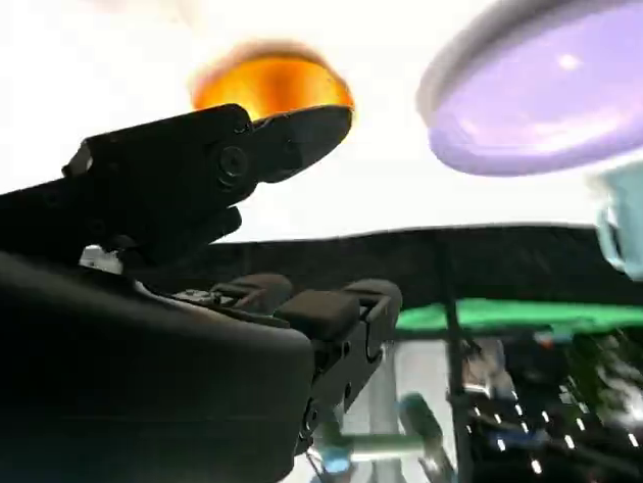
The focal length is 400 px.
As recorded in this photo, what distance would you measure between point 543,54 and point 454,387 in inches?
28.27

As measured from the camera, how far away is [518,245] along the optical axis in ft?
2.735

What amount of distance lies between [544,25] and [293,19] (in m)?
0.120

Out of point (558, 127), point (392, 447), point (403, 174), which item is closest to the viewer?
point (558, 127)

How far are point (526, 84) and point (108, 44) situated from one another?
0.804 ft

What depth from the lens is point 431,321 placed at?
88.4cm

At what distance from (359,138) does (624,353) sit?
4.250 meters

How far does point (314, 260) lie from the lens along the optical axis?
0.807 m

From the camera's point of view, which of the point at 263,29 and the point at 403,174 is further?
the point at 403,174

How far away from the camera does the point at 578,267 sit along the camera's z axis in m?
0.850

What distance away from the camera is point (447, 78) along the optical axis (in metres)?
0.244

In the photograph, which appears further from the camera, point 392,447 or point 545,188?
point 392,447

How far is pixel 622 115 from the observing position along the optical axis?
0.938ft

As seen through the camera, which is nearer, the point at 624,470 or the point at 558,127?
the point at 558,127

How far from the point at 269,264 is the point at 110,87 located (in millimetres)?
576

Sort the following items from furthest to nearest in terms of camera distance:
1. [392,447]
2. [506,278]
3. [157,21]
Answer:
[392,447] > [506,278] > [157,21]

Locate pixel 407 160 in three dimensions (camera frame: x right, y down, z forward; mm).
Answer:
(76, -71, 354)

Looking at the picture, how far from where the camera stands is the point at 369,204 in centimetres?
46.3

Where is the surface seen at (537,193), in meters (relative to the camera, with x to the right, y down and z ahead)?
(0.241, -0.054, 0.443)

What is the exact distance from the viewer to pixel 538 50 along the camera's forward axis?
0.734ft

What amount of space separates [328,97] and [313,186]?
0.167m

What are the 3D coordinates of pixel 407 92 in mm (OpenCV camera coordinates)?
(56, -97, 259)

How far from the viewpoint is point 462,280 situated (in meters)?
0.805
